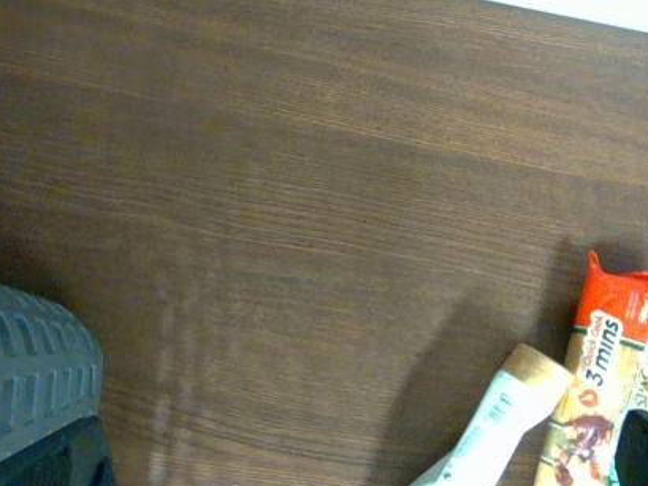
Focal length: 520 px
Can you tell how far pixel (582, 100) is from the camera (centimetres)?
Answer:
It's 45.1 cm away.
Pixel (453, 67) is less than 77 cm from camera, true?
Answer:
yes
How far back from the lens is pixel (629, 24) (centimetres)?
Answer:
It's roughly 45.9 cm from the lens.
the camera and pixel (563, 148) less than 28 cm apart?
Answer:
no
